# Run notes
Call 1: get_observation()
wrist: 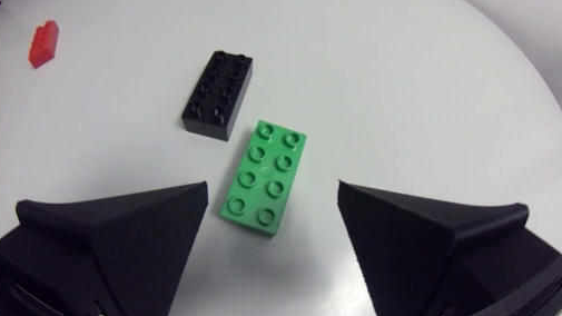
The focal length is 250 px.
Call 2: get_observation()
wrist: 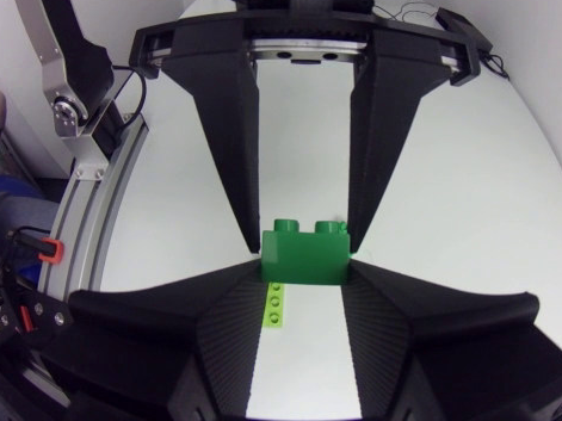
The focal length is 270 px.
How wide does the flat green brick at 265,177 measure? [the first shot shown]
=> 0.031m
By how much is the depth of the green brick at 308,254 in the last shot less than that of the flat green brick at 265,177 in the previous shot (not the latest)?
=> 0.042m
